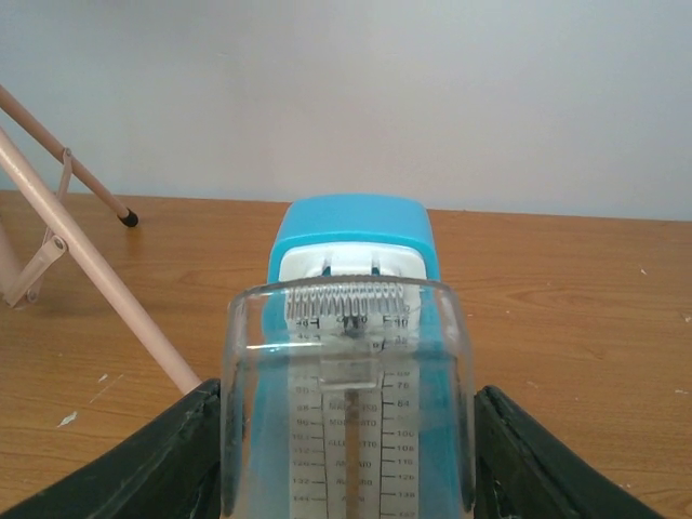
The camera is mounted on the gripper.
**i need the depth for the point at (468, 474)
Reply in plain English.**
The distance from the camera to the point at (468, 474) is 8.1 centimeters.

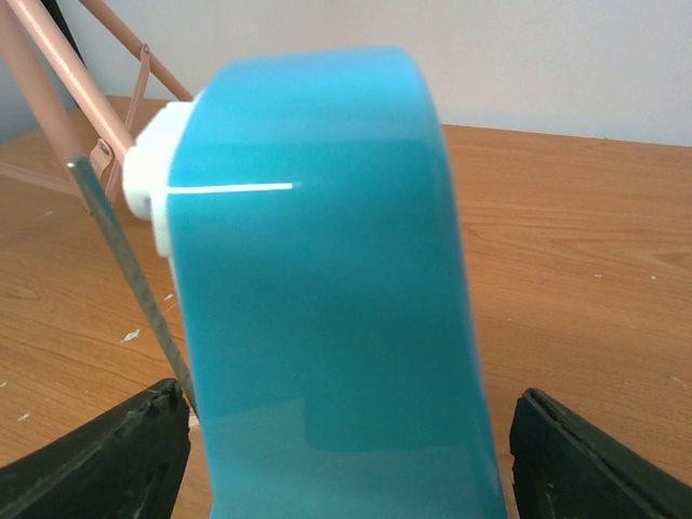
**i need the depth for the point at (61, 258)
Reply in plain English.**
The distance from the camera to the point at (61, 258) is 35.7 centimeters.

